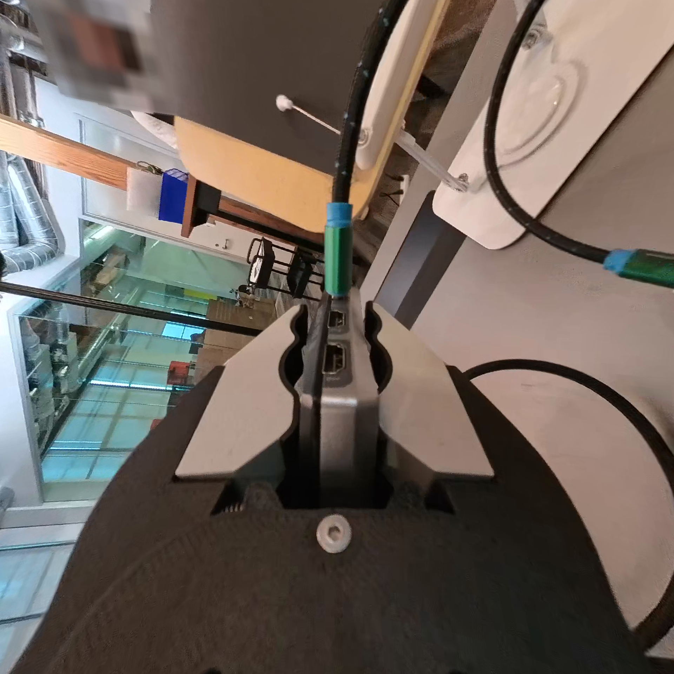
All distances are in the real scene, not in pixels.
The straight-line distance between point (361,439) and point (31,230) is 159.7 inches.
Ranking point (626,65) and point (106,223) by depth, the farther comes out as point (106,223).
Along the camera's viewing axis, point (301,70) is 9.0 inches out.
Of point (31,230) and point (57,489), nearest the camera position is point (31,230).
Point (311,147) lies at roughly 9.4 inches from the camera.
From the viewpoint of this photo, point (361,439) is 2.6 inches away.
